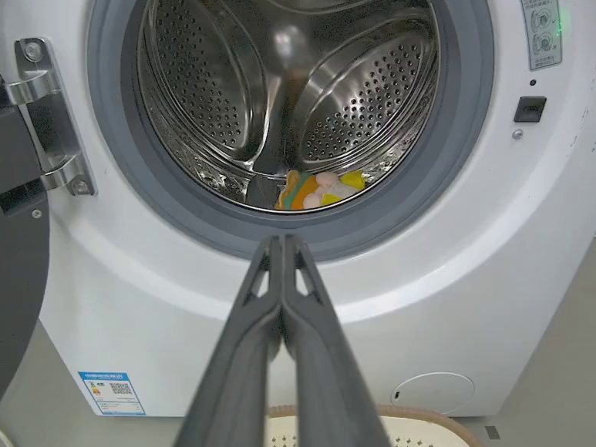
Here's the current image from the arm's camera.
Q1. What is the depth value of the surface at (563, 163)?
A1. That's 332 mm.

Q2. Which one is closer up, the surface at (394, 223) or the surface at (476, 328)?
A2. That would be the surface at (394, 223).

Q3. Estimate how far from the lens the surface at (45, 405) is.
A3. It's roughly 612 mm from the lens.

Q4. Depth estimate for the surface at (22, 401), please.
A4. About 618 mm.

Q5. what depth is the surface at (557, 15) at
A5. Around 285 mm.

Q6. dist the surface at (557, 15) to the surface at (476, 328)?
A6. I'd say 329 mm.

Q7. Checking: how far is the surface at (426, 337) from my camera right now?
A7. I'd say 457 mm.

